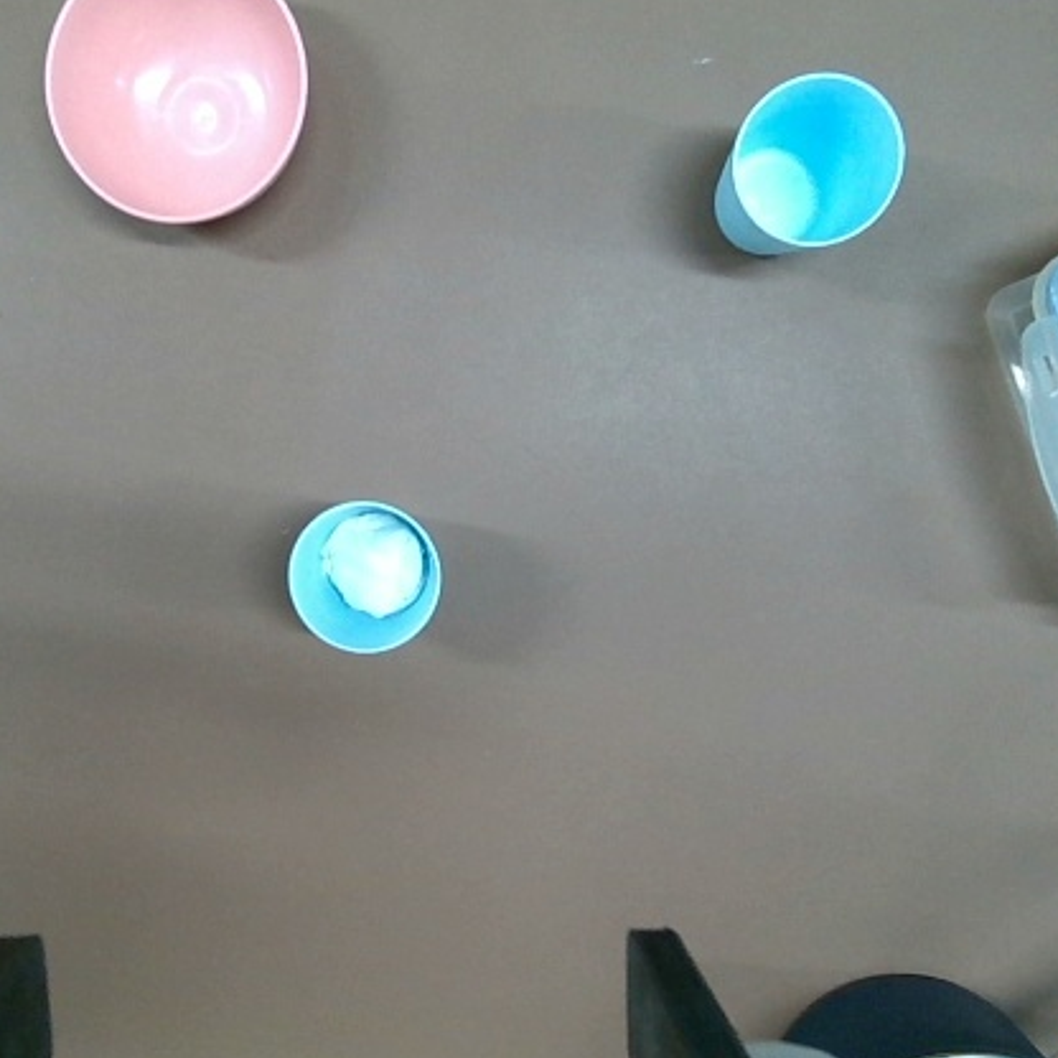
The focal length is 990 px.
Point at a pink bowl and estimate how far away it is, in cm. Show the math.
Pixel: (176, 80)
Edge pixels: (47, 97), (306, 97)
Apparent size = 306 - 47 = 259 px
True size ≈ 13.8 cm
Depth = focal length · true size / apparent size = 990 · 13.8 / 259 = 52.7 cm
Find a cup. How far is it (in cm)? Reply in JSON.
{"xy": [815, 164], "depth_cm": 51.7}
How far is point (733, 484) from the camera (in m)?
0.560
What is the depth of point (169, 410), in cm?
58.0
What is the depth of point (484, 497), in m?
0.573
